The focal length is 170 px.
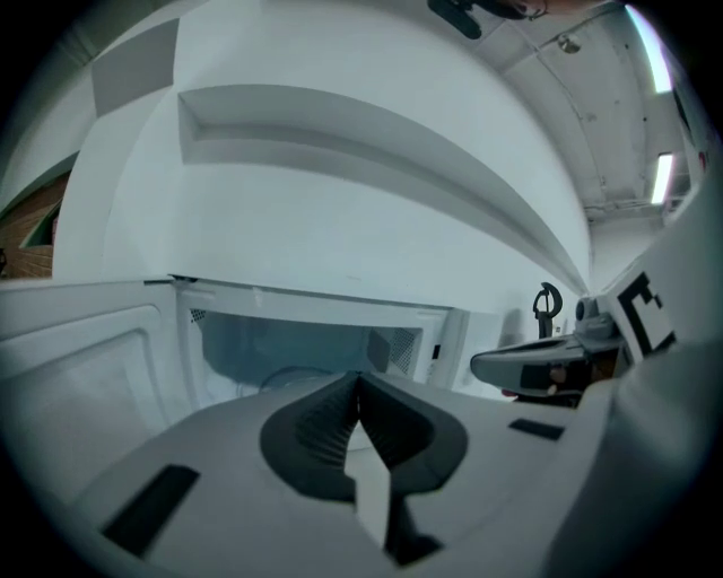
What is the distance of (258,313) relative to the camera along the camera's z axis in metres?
0.149

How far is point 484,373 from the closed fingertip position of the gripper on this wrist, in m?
0.122

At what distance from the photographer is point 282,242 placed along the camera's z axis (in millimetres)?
412

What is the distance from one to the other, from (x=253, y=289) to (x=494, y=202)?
93.9 cm

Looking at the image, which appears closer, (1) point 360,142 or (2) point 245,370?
(2) point 245,370

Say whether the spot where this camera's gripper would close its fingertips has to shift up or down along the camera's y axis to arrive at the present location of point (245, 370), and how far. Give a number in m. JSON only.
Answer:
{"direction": "down", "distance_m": 0.115}

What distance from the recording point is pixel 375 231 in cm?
48.3

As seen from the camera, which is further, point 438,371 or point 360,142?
point 360,142

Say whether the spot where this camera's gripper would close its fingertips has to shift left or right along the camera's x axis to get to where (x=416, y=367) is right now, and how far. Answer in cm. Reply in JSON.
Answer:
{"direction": "right", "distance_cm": 6.5}

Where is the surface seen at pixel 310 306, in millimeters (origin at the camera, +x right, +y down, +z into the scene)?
(-51, 18, 164)

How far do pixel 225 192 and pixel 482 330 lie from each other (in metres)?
0.638

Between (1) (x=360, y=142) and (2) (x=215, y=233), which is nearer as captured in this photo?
(2) (x=215, y=233)

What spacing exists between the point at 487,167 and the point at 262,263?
76.9 cm

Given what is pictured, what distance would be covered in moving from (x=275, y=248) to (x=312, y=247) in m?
0.097

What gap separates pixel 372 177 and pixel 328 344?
1.643ft

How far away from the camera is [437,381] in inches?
8.46

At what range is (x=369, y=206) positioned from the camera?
1.550 ft

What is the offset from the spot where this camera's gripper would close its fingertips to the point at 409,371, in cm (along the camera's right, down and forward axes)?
(6.0, 6.5, 11.2)

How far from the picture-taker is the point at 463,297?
60.9 centimetres

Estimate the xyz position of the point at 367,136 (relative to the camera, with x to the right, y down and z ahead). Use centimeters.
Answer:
(1.9, -46.3, 41.5)

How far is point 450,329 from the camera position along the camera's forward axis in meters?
0.216

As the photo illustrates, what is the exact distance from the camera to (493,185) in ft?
1.669

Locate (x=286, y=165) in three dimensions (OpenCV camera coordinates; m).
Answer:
(-0.209, -0.345, 0.393)

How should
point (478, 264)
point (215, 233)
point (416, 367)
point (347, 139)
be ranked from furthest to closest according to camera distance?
point (478, 264)
point (347, 139)
point (215, 233)
point (416, 367)

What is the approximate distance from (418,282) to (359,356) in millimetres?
295

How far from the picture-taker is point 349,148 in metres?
0.439

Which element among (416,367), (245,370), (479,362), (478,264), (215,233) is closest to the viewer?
(479,362)
